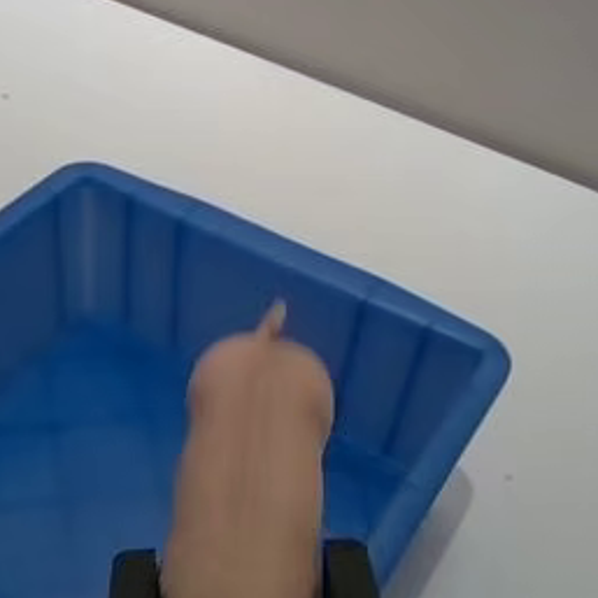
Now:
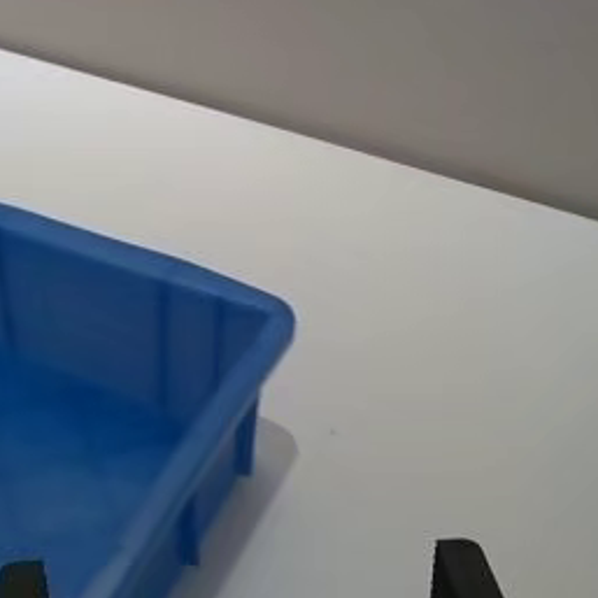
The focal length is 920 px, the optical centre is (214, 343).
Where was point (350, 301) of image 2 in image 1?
[527, 331]
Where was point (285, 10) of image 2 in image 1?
[475, 6]
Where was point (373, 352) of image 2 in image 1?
[553, 392]
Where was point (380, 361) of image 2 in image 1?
[561, 403]
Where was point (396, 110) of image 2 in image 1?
[583, 126]
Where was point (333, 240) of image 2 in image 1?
[509, 262]
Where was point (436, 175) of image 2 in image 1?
out of view
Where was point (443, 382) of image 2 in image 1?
out of view
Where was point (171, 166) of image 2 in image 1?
[335, 161]
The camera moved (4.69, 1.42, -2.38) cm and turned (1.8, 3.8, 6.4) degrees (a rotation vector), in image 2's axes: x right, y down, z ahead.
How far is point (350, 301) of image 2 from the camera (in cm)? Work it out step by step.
Match in image 1: (527, 331)
Lens distortion: small
With the camera's turn undone = (527, 331) rotated by (-1.8, -3.8, -6.4) degrees = (459, 329)
Parallax in x = 459 - 350 = 109 px
Pixels from centre = 459 - 214 = 245 px
Depth = (focal length * move right - pixels from centre * move ahead) / parallax = (920 * 4.69 - 245 * (-2.38)) / 109 = (4314.8 - (-583.1)) / 109 = 4897.9 / 109 = 44.9 cm
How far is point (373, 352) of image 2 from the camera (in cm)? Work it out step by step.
Match in image 1: (553, 392)
Lens distortion: small
With the camera's turn undone = (553, 392) rotated by (-1.8, -3.8, -6.4) degrees = (491, 386)
Parallax in x = 491 - 373 = 118 px
Pixels from centre = 491 - 214 = 277 px
Depth = (focal length * move right - pixels from centre * move ahead) / parallax = (920 * 4.69 - 277 * (-2.38)) / 118 = (4314.8 - (-659.26)) / 118 = 4974.06 / 118 = 42.2 cm
